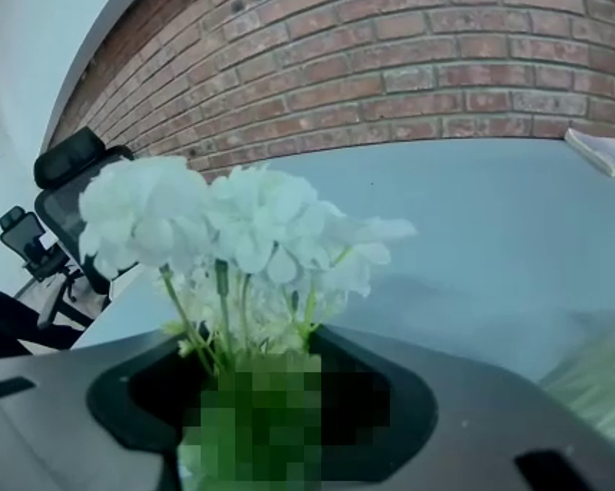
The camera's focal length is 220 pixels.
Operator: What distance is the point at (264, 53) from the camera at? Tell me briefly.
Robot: The distance between the lens and the point at (264, 53) is 0.420 meters.
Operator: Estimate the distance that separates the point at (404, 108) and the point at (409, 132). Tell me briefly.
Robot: From the point at (404, 108) to the point at (409, 132) it is 0.060 meters.
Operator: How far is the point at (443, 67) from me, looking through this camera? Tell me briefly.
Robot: Along the camera's viewing axis, the point at (443, 67) is 0.354 meters out.
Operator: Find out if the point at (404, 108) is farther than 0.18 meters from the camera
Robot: Yes
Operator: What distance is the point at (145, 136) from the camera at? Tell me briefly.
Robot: The depth of the point at (145, 136) is 0.712 meters.
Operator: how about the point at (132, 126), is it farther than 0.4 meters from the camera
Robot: Yes
